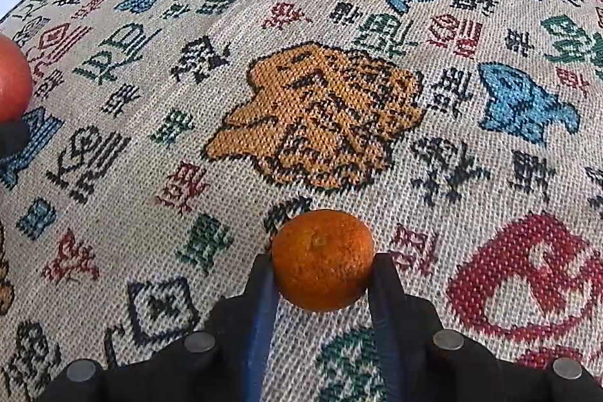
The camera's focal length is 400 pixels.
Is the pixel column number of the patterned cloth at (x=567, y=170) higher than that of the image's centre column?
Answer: yes
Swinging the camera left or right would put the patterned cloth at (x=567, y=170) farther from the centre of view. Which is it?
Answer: left
